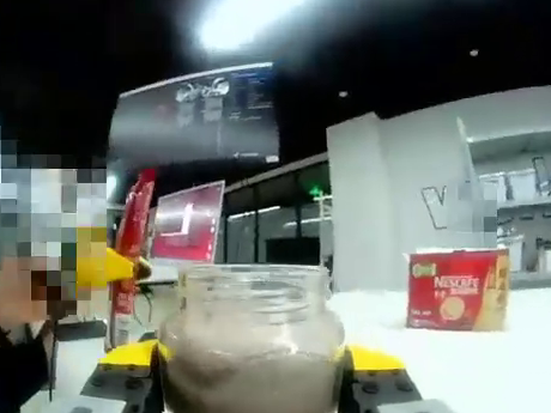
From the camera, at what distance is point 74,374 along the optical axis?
0.195 m

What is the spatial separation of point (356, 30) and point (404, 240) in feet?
6.996

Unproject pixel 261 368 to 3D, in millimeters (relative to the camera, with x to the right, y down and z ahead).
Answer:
(-3, 51, 69)

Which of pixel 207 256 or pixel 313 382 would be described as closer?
pixel 313 382

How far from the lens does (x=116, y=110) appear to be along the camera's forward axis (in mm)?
766

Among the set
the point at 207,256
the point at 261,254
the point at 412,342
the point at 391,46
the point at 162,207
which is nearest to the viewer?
the point at 412,342

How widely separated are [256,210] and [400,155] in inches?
110.79

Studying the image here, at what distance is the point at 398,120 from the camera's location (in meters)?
2.663

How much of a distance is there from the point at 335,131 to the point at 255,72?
250.9 centimetres

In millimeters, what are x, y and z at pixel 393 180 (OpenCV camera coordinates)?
(1348, -317, 2664)

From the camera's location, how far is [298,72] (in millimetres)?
2279

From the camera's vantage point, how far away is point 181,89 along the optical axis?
0.742 metres

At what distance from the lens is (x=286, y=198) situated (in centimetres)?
426.8

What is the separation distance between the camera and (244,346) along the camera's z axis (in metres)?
0.071

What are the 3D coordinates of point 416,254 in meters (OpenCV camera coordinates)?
(0.312, 0.098, 0.489)

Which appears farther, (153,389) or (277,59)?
(277,59)

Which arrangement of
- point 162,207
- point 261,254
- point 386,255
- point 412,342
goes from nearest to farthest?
point 412,342 → point 162,207 → point 386,255 → point 261,254

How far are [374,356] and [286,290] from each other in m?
0.052

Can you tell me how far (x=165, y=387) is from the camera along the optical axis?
0.242ft

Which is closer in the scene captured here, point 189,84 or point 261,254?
point 189,84

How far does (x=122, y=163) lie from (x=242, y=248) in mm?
4180

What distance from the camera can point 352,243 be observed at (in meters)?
2.666
